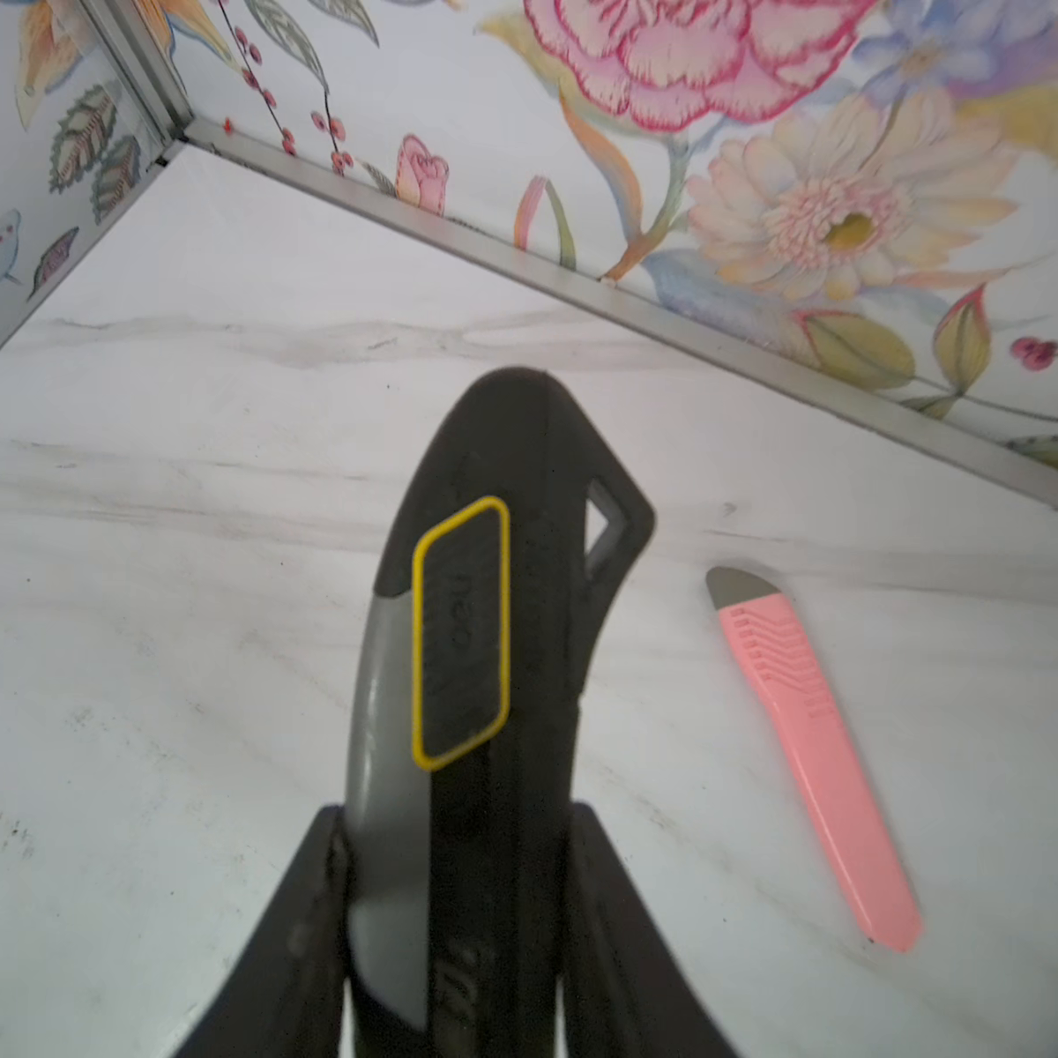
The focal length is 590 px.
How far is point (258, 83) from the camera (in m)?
0.46
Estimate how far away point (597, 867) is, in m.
0.08
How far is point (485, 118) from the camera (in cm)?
37.0
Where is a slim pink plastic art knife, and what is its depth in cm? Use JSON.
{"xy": [760, 619], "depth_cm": 28.3}
